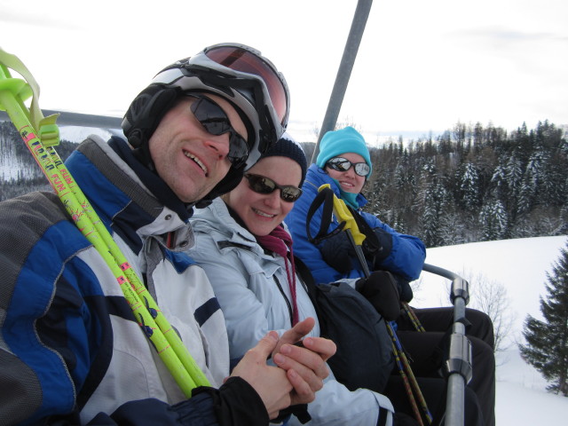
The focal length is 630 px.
Measured from the camera, the black glove at (x=347, y=253) sits behind the purple scarf at (x=286, y=252) by 27 cm.
The black ski helmet at (x=224, y=82) appears at a camera distance of 104 cm.
The additional distance from the camera to point (x=144, y=209), beyond point (x=66, y=302), is 15 cm.
